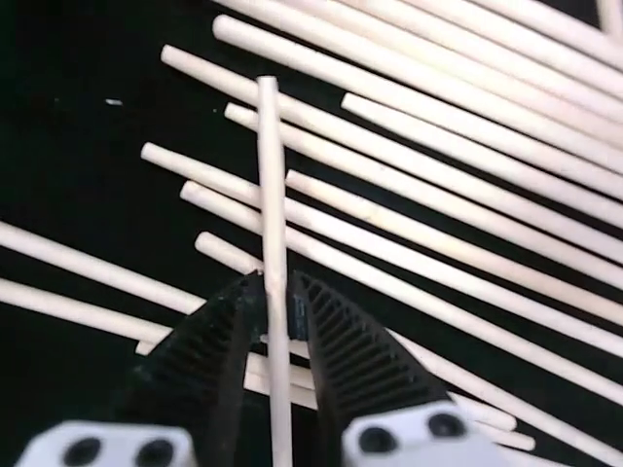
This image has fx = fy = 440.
Could you tell me how far apart pixel <221, 20> and pixel <393, 207> really are, in millimetres? -> Around 69 millimetres.
Given 50 millimetres, is pixel <221, 20> nearer the camera than that? Return a boolean. -> false
Seen from the camera, which is farther off, pixel <488, 377> or the chopstick at <269, 176>? -> Pixel <488, 377> sits farther back.
What is the Euclidean distance between pixel <58, 256> and the chopstick at <269, 176>, in millimetres? -> It comes to 64 millimetres.
what is distance of pixel <58, 256> to the camera
Give it in millimetres. -> 126 millimetres from the camera.
I want to know how far pixel <393, 207> is from the camera. Give it in millimetres. -> 131 millimetres from the camera.
